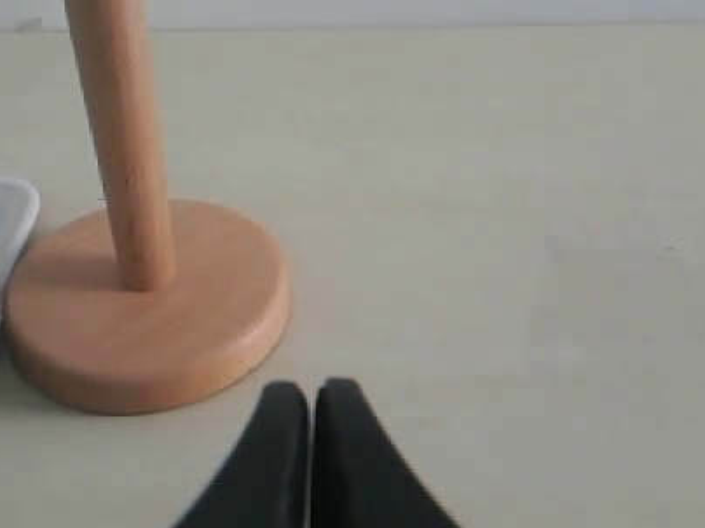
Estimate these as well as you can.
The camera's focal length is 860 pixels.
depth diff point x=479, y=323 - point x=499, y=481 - 0.069 m
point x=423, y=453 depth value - 0.336 m
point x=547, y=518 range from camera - 0.315 m
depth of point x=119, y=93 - 0.313 m
